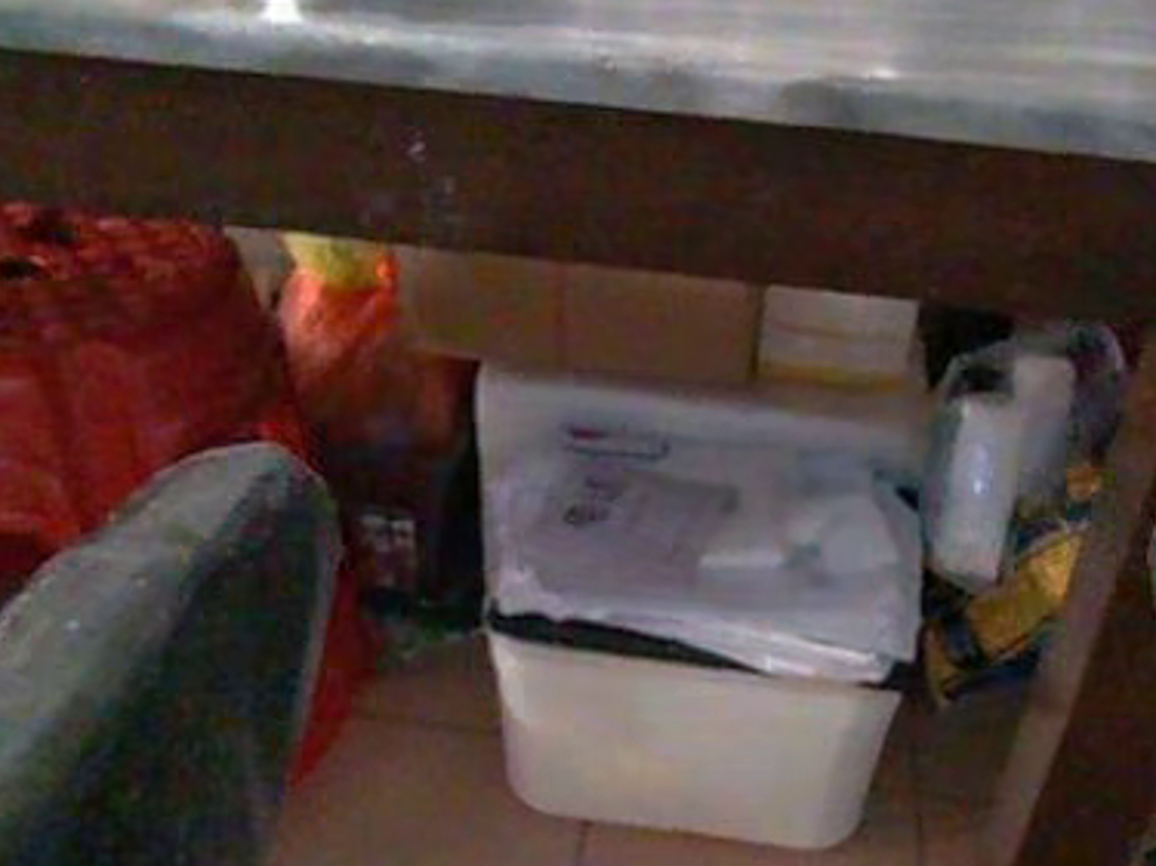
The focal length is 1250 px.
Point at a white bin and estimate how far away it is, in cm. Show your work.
Position in the image: (633, 741)
Edges: (504, 720), (869, 775)
Span in the image = sqrt((869 - 504)^2 + (775 - 720)^2) = 369 px
True span: about 28.6 cm
Distance from the camera = focal length * true span / span in the image = 1250 * 28.6 / 369 = 96.9 cm
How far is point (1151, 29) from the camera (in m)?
0.512
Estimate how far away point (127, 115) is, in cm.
50.0
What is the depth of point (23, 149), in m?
0.516
